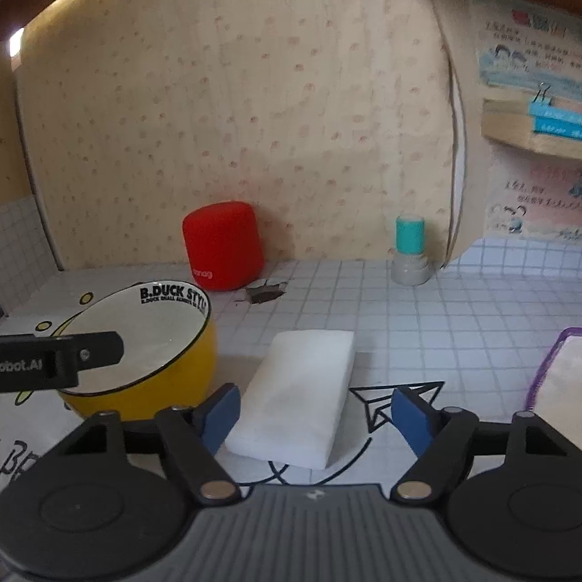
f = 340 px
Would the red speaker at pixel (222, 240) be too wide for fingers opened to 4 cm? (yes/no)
yes

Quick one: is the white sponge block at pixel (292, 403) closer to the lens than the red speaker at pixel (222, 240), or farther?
closer

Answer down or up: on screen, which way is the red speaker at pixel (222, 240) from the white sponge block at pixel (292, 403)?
up

